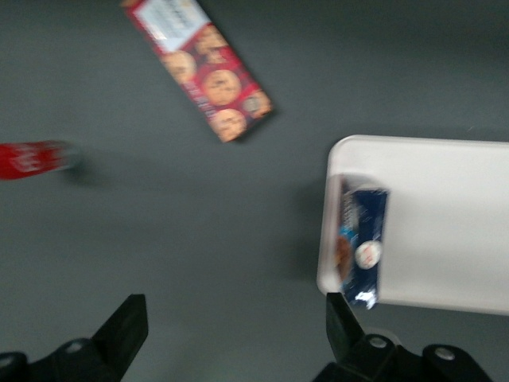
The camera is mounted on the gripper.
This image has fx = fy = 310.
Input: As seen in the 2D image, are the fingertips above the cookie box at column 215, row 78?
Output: no
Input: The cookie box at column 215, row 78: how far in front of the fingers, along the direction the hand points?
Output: 29.6 cm
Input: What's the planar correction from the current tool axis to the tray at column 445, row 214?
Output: 29.7 cm to the right, 2.6 cm down
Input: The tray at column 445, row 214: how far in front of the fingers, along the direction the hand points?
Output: 29.4 cm
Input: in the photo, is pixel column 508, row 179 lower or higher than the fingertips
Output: higher
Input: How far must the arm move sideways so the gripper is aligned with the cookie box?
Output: 4.4 cm to the left
